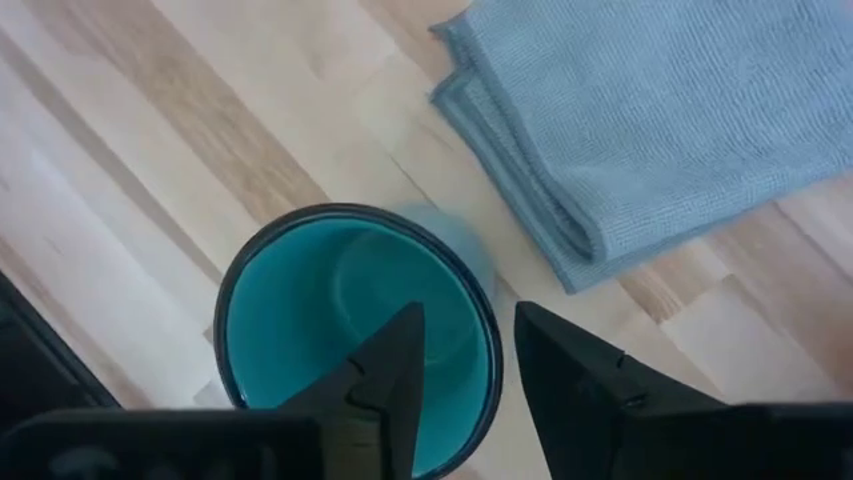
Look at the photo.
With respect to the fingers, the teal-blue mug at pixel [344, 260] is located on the left.
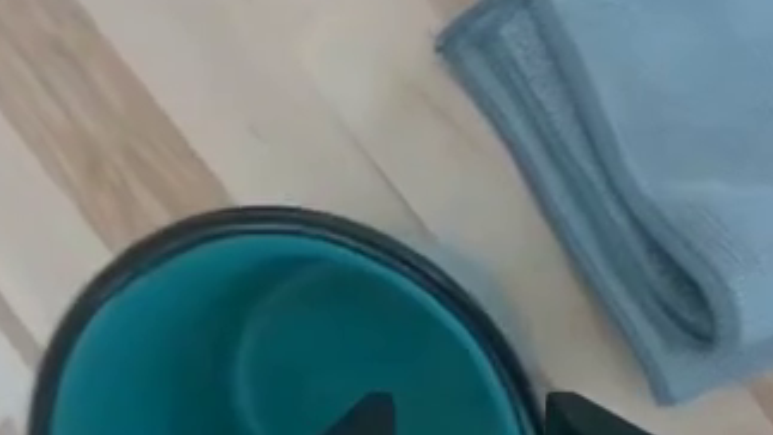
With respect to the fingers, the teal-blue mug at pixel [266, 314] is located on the left.
